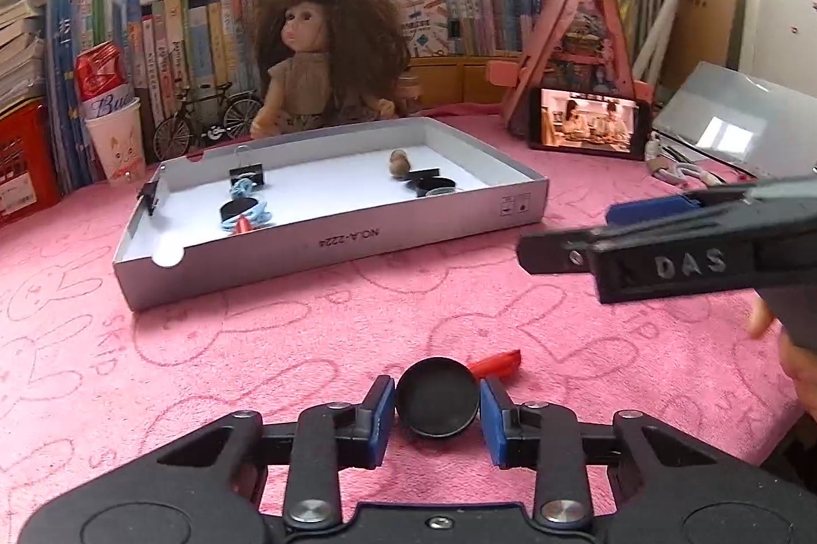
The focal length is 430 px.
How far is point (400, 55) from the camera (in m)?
0.481
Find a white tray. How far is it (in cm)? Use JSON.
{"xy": [332, 195], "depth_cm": 35.7}
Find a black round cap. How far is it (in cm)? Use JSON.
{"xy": [437, 391], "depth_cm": 16.3}
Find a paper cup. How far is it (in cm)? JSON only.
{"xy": [114, 133], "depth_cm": 37.9}
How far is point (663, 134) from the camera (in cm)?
54.2
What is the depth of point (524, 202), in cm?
30.6
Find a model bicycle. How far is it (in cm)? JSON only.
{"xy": [181, 130], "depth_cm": 48.4}
